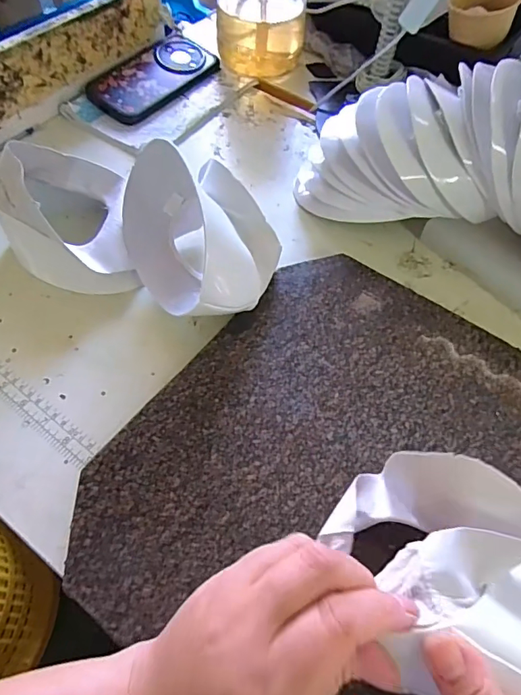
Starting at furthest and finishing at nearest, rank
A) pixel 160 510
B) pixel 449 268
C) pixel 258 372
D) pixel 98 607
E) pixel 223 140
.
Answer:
pixel 223 140 → pixel 449 268 → pixel 258 372 → pixel 160 510 → pixel 98 607

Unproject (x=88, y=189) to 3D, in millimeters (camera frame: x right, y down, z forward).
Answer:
(-163, -150, 441)

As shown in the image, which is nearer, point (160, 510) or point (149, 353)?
point (160, 510)

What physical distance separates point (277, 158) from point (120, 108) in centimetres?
19.8

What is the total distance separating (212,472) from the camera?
1.065 ft

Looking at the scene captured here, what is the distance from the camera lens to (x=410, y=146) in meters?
0.392

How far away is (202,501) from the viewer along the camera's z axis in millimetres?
315

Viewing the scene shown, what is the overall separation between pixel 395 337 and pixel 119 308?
239 mm

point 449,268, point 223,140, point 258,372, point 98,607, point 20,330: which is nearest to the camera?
point 98,607

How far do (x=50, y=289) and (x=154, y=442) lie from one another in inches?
7.42

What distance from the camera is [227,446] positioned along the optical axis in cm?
33.5

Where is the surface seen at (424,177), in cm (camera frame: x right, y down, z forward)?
(13.9, -14.4, 39.3)

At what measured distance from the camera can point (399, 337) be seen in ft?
1.271

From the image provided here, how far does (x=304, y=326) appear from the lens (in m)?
0.391

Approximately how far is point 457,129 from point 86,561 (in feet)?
1.395

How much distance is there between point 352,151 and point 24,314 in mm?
327

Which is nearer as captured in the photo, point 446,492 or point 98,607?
point 446,492

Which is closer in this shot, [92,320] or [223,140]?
[92,320]

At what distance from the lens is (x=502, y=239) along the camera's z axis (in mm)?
436

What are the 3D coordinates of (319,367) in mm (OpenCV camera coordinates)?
(47, 16, 371)

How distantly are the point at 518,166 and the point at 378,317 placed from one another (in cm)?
15.8

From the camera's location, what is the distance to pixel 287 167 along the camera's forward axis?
0.526m

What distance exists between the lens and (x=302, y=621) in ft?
0.565
